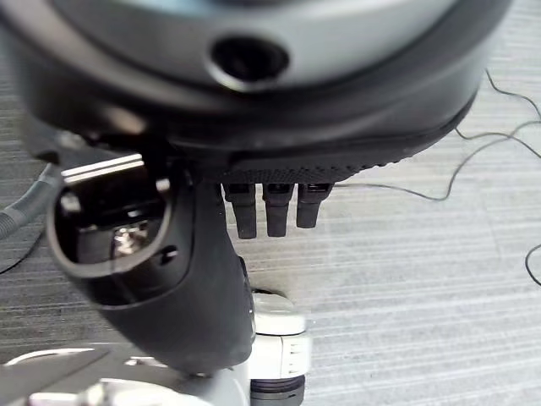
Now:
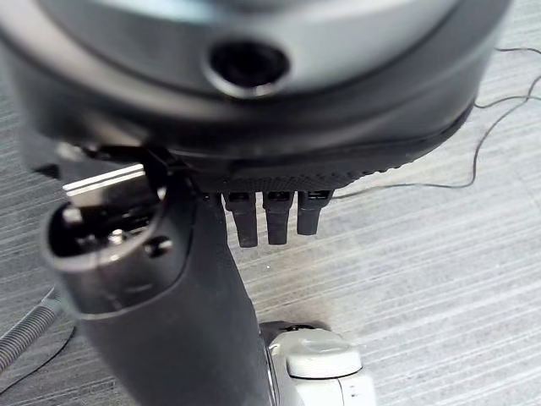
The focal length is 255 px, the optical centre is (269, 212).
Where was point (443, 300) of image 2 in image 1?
[392, 297]
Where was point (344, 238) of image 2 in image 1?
[319, 223]
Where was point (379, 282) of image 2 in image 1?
[341, 269]
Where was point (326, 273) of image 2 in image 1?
[296, 251]
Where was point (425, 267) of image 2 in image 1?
[384, 265]
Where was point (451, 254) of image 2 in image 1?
[409, 258]
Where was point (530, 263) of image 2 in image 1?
[473, 282]
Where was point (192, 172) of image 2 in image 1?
on the gripper
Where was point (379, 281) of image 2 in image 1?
[342, 268]
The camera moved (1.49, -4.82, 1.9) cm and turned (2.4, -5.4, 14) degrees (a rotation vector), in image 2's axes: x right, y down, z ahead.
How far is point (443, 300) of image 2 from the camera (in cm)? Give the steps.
In image 1: (392, 297)
Lens distortion: small
Corrected for the turn = (392, 297) rotated by (-2.4, 5.4, -14) degrees = (445, 276)
Parallax in y = 276 - 300 = -24 px
Pixels from centre = 276 - 212 = 64 px
Depth = (focal length * move down - pixels from centre * move ahead) / parallax = (255 * (-4.82) - 64 * 1.9) / (-24) = (-1229.1 - 121.6) / (-24) = -1350.7 / (-24) = 56.3 cm
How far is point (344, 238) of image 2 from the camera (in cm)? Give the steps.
In image 1: (319, 223)
Lens distortion: small
Corrected for the turn = (319, 223) rotated by (-2.4, 5.4, -14) degrees = (347, 218)
Parallax in y = 218 - 238 = -20 px
Pixels from centre = 218 - 212 = 6 px
Depth = (focal length * move down - pixels from centre * move ahead) / parallax = (255 * (-4.82) - 6 * 1.9) / (-20) = (-1229.1 - 11.4) / (-20) = -1240.5 / (-20) = 62.0 cm
